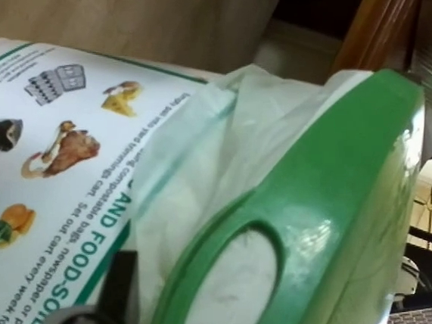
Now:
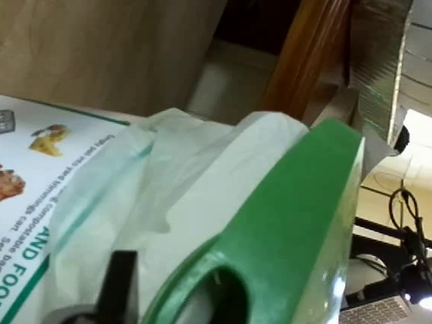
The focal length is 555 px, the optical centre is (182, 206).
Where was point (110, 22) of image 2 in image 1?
out of view
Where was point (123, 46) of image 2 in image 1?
[190, 12]
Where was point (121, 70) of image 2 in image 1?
[186, 37]
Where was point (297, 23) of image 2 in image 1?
out of view
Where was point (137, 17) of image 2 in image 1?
out of view
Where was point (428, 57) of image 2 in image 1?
out of view
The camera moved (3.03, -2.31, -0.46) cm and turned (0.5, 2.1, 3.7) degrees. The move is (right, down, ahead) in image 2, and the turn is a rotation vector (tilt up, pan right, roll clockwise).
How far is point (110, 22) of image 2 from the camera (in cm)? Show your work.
Match in image 1: out of view, so can't triangulate
Depth ≈ 44.9 cm
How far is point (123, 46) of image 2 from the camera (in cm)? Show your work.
Match in image 1: (190, 12)
Lens distortion: small
Corrected for the turn = (190, 12) rotated by (-0.5, -2.1, -3.7) degrees = (157, 18)
Shift in x = 157 − 123 = 34 px
Pixels from centre = 157 − 182 = -25 px
Depth = (focal length × move right − pixels from centre × move ahead) / shift = (555 × 3.03 − (-25) × (-0.46)) / 34 = (1681.65 − 11.5) / 34 = 1670.15 / 34 = 49.1 cm
